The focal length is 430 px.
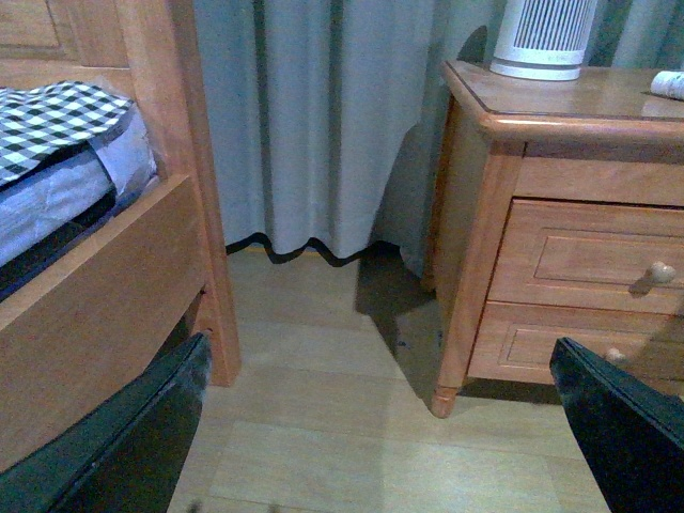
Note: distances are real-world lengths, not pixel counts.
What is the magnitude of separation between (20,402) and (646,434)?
0.347 metres

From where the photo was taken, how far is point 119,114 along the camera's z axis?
0.418 metres

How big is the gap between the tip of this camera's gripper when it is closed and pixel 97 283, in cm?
32.8

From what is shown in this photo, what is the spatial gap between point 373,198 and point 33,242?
0.707 m

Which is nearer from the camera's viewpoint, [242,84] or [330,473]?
[330,473]

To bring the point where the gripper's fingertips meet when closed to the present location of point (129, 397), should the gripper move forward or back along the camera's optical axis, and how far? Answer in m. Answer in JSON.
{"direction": "back", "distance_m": 0.026}

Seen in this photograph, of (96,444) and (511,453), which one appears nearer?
(96,444)

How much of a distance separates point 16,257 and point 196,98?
26.5 cm

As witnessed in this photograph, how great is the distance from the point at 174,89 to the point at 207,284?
25.7 centimetres

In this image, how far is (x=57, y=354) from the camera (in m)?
0.313

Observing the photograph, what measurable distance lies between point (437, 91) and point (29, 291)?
732 millimetres

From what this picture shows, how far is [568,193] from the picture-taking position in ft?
1.465

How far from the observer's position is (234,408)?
68.8cm

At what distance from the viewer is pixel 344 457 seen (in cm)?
61.9

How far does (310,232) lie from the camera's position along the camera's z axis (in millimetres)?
1053

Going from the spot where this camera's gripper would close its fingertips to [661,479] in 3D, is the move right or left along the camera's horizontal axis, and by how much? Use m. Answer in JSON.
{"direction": "right", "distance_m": 0.045}

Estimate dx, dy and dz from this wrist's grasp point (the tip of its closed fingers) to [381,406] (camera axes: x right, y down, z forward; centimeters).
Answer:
(5.5, 21.4, 59.4)

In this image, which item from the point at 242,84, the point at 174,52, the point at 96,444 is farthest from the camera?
the point at 242,84

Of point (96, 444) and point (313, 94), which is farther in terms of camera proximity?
point (313, 94)

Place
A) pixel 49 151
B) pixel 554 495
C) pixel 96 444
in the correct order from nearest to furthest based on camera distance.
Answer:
pixel 96 444, pixel 49 151, pixel 554 495

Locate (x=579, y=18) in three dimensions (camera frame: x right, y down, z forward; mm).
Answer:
(317, -325, 562)

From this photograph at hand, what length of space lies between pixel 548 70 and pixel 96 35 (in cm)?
56.9

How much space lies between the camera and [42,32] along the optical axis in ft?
1.494

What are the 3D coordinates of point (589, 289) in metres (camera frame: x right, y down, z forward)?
(0.299, 0.032, 0.512)

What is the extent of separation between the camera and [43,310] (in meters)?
0.297

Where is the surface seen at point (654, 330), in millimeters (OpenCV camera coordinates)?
(397, 86, 536)

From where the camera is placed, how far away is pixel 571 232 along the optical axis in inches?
18.82
